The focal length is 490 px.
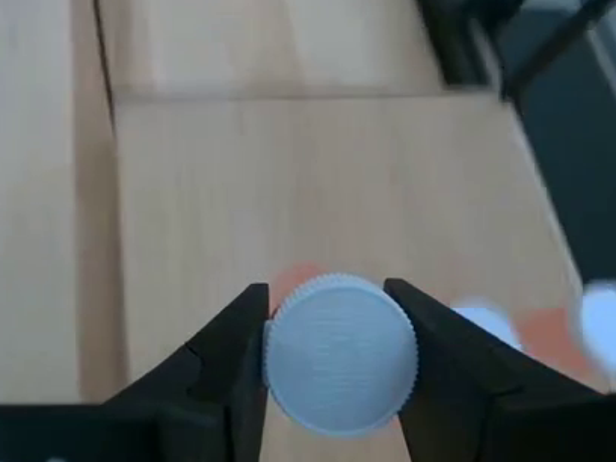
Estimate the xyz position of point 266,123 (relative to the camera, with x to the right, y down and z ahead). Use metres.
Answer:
(-0.019, -0.048, 0.217)

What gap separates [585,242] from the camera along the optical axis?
1.114 ft

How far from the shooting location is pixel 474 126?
0.816ft

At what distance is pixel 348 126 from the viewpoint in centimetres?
22.8

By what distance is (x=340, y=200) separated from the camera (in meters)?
0.213

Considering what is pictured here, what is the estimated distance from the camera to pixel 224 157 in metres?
0.206

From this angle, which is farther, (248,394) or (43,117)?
(43,117)

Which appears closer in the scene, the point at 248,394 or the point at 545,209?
the point at 248,394

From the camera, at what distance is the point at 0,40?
0.247 m

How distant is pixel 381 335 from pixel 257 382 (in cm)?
2.3

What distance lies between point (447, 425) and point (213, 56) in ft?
0.826

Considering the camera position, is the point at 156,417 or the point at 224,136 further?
the point at 224,136

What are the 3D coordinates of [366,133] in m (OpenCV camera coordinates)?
(0.027, -0.045, 0.230)

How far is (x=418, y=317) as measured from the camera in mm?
87

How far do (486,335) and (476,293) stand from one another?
0.464 feet

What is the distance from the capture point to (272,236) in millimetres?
199

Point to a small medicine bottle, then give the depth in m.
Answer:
(340, 354), 0.083 m

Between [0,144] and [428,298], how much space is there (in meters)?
0.223
